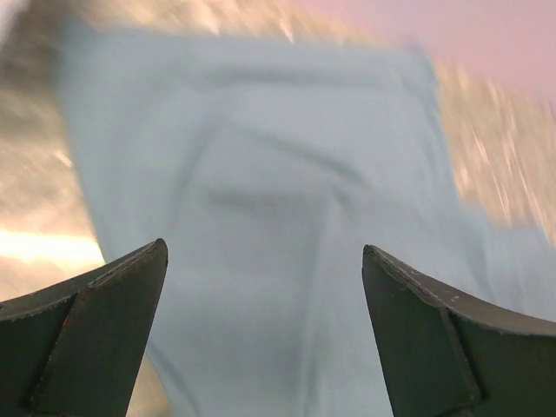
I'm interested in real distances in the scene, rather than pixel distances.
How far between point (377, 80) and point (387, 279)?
1.465ft

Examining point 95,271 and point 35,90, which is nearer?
point 95,271

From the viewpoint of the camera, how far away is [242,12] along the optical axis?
426 millimetres

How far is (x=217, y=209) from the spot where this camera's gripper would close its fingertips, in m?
0.221

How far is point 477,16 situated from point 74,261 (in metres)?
0.581

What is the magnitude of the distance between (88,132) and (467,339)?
0.358 meters

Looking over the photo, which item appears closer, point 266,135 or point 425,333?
point 425,333

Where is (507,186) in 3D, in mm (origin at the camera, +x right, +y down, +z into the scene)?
(383, -40, 557)

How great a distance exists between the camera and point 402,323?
101mm

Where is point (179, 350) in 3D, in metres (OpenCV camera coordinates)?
(-0.092, 0.132, 0.320)

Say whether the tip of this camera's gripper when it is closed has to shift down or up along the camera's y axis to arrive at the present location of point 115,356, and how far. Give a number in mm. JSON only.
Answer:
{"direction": "down", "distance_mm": 28}

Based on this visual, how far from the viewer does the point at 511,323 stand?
0.066 m

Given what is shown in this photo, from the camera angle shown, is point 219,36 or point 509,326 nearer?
point 509,326

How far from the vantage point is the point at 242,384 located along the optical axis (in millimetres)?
336

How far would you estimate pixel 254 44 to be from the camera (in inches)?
16.63

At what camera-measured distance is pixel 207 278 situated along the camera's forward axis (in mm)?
344

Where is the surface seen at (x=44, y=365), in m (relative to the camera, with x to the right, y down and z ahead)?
(-0.051, 0.034, 0.073)

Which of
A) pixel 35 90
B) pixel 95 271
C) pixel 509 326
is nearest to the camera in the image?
pixel 509 326

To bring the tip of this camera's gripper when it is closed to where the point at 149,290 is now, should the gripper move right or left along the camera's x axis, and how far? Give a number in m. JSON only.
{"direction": "left", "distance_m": 0.043}

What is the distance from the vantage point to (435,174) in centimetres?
49.8

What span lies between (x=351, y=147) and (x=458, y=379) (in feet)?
1.315

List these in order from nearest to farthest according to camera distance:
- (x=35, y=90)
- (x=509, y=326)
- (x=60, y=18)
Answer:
(x=509, y=326) < (x=35, y=90) < (x=60, y=18)

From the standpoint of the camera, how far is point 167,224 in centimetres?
34.0

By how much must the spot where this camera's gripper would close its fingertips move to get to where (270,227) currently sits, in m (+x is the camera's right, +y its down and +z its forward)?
(-0.001, 0.001, 0.232)

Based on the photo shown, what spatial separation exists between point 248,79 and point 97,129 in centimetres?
17.9

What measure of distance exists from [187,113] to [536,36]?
0.516m

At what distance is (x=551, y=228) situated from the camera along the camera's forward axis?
0.579m
